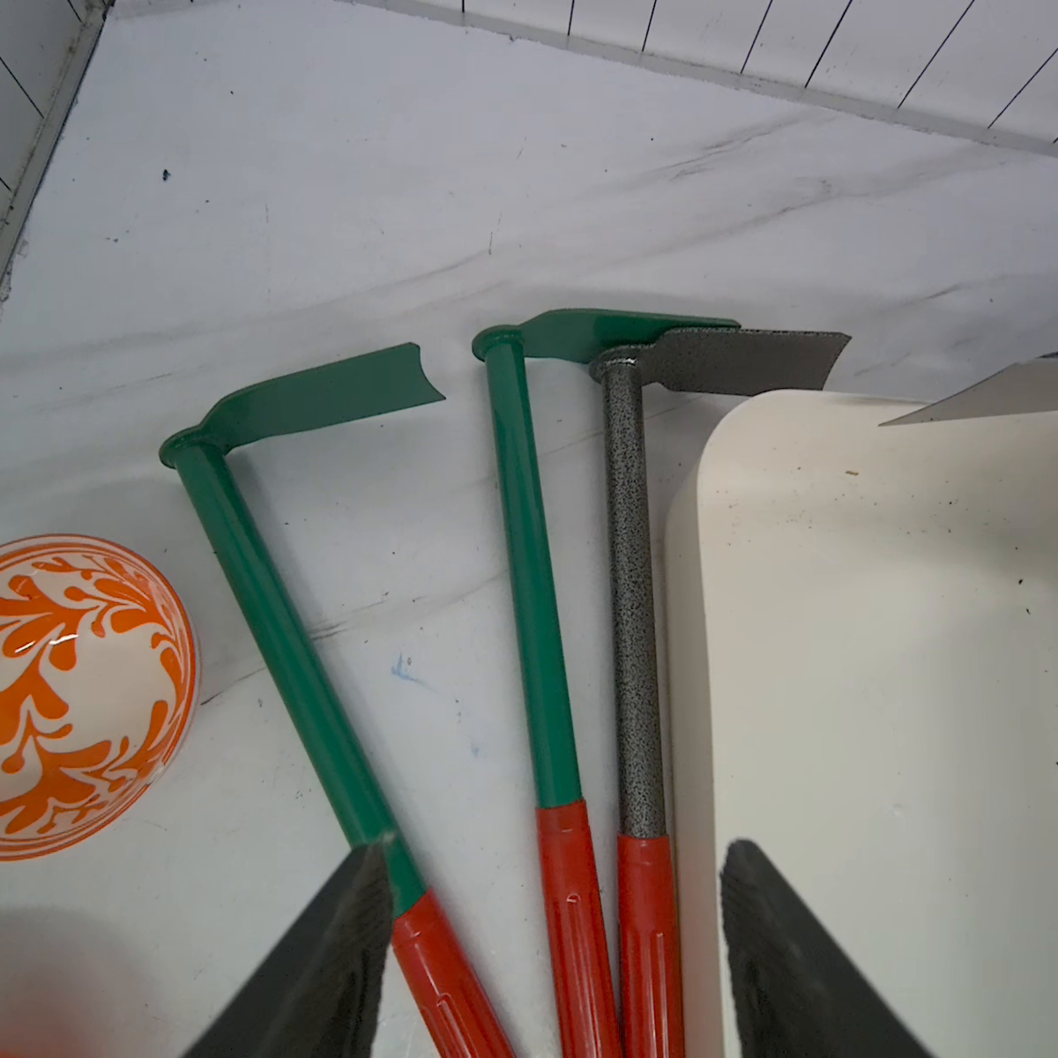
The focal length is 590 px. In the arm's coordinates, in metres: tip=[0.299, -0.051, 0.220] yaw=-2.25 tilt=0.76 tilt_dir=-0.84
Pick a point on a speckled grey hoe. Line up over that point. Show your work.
Speckled grey hoe: pixel (636, 595)
Spot straight below the gripper: (465, 766)
Error right in the picture: about 0.083 m
Error up in the picture: about 0.076 m
Picture right, in the arm's axes = (cos(yaw), sin(yaw)) = (cos(-2.25), sin(-2.25)) = (-0.628, -0.778)
Picture up, in the arm's axes = (-sin(yaw), cos(yaw)) = (0.778, -0.628)
Move = error right * picture right + error up * picture up = 0.083 * (-0.628, -0.778) + 0.076 * (0.778, -0.628) = (0.007, -0.112) m
Target = tip + move = (0.299, -0.051) + (0.007, -0.112) = (0.306, -0.163) m
Length of the move = sqrt(0.007^2 + (-0.112)^2) = 0.112 m
Lined up already (within 0.02 m)? 0.112 >= 0.02, so no
